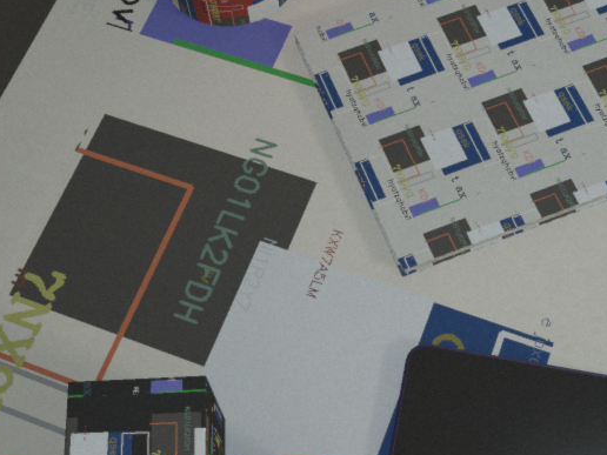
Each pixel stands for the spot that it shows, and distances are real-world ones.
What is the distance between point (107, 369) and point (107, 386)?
0.083 metres

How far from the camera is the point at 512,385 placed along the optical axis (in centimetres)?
57.0

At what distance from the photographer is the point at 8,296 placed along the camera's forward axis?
2.020 ft

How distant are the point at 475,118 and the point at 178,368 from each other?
0.216m

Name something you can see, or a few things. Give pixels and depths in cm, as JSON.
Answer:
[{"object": "phone", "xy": [554, 440], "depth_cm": 55.7}]

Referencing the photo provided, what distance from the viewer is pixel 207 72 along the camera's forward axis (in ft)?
2.198

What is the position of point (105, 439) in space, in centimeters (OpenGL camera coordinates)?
(-8.8, -9.4, -50.2)

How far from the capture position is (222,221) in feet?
2.059

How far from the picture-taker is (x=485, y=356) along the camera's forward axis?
0.577 metres

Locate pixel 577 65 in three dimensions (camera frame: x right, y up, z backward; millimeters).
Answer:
(156, 92, -646)

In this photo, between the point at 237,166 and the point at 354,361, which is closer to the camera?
the point at 354,361

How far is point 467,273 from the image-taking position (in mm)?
606

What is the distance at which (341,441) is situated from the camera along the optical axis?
1.874ft

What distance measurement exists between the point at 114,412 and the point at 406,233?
19.0 cm

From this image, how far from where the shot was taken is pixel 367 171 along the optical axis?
2.049 ft

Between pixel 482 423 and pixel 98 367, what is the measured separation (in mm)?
202
